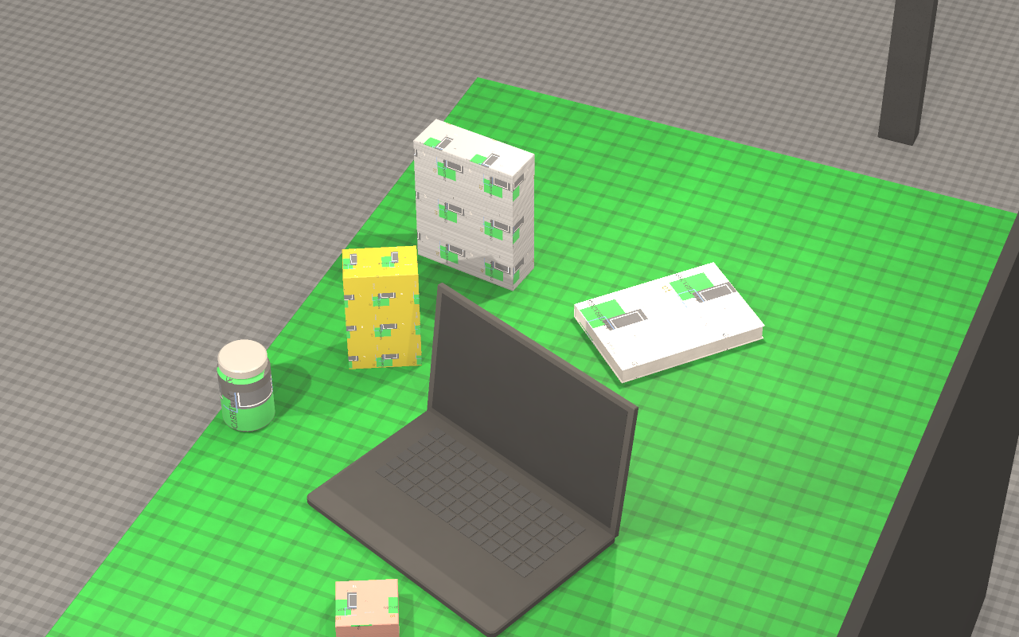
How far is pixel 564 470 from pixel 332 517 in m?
0.297

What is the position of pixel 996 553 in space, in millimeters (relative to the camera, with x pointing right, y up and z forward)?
(846, -409, 3870)

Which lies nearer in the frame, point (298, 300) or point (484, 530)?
point (484, 530)

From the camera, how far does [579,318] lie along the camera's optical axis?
3.080 metres

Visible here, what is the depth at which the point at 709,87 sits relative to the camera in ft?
16.120

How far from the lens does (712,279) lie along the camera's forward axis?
3116 millimetres

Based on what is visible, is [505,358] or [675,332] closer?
[505,358]

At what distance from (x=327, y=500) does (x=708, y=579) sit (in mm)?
490

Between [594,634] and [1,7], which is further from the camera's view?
[1,7]

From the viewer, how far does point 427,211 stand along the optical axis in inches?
123.28

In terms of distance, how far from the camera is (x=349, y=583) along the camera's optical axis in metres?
2.690

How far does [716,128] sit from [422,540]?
7.275 ft

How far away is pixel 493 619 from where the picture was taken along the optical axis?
8.750ft

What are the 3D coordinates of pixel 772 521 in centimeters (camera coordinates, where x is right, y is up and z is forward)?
(33.1, -25.6, 280.1)

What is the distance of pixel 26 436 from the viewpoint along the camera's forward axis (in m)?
4.097

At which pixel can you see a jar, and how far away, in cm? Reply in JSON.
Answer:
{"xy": [245, 385], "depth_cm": 286.4}

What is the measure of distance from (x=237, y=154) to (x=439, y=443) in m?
1.976

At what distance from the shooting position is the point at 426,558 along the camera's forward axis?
2741 mm
